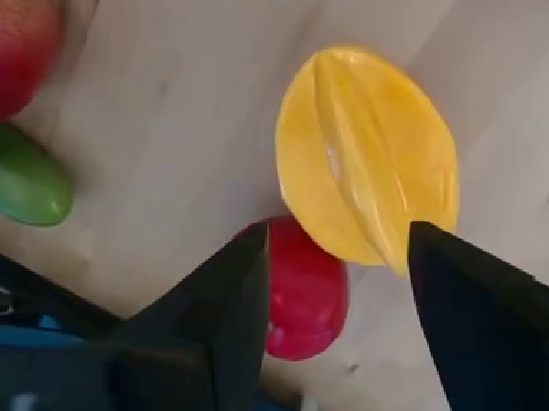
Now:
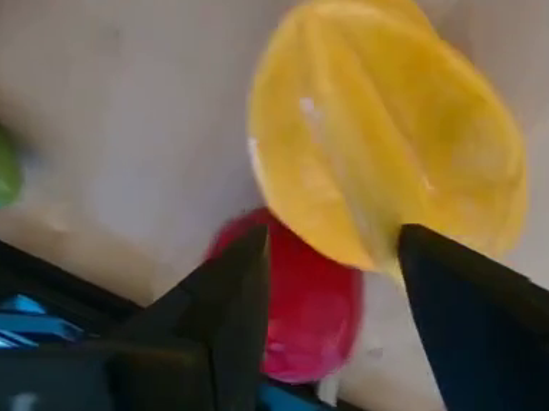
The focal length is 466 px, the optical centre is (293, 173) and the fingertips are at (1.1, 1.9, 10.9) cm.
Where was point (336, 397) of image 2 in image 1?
out of view
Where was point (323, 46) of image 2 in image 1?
[334, 78]
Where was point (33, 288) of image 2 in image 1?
[55, 309]
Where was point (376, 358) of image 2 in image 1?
[351, 374]
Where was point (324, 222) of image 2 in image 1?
[327, 222]
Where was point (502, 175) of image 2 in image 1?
[448, 185]
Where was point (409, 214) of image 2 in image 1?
[391, 215]
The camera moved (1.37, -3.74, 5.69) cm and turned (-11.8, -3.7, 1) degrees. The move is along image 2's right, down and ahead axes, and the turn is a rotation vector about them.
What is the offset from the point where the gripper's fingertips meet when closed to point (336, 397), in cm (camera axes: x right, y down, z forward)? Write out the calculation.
Same point in image 1: out of view, so can't triangulate
Depth ≈ 28.8 cm
Right of the camera ≈ 2.7 cm
Down from the camera ≈ 14.0 cm
From the fingertips = (right, down, depth) - fingertips = (2.7, 14.0, 28.8) - (1.1, 1.9, 10.9) = (1.6, 12.1, 17.9) cm
Between the fingers? no
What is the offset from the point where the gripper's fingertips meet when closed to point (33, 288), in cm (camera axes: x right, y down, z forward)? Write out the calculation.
Same point in image 1: (55, 309)
Lens distortion: small
Corrected for the turn = (55, 309) rotated by (11.8, 3.7, -1) degrees = (101, 211)
Shift in y = 211 - 288 = -77 px
Pixels from centre = 211 - 173 = 38 px
Depth = (focal length * move down - pixels from centre * move ahead) / shift = (466 * (-3.74) - 38 * 5.69) / (-77) = (-1742.84 - 216.22) / (-77) = -1959.06 / (-77) = 25.4 cm
Right of the camera ≈ -14.3 cm
Down from the camera ≈ 6.4 cm
From the fingertips = (right, down, depth) - fingertips = (-14.3, 6.4, 25.4) - (1.1, 1.9, 10.9) = (-15.4, 4.5, 14.5) cm
Between the fingers? no
